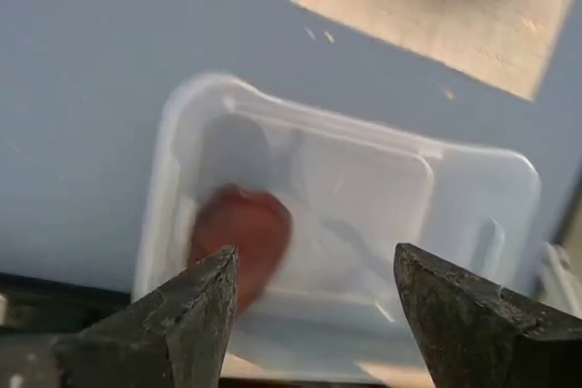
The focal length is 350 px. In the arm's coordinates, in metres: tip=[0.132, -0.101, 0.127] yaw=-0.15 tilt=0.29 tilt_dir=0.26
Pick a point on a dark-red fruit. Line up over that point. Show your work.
Dark-red fruit: at (241, 237)
Where the gripper would land: (268, 196)
Gap right in the image ~ -0.017 m
Gap up in the image ~ -0.019 m
Image right, in the arm's axes = (cos(yaw), sin(yaw)) = (cos(-0.15), sin(-0.15)) = (0.989, -0.149)
Image up, in the arm's axes = (-sin(yaw), cos(yaw)) = (0.149, 0.989)
Move = gap right * image right + gap up * image up = -0.017 * (0.989, -0.149) + (-0.019) * (0.149, 0.989) = (-0.020, -0.016) m
New position = tip + move = (0.132, -0.101) + (-0.020, -0.016) = (0.112, -0.117) m
Length of the move = sqrt((-0.020)**2 + (-0.016)**2) = 0.026 m
Lined up before moving (within 0.02 m)? 0.026 >= 0.02, so no
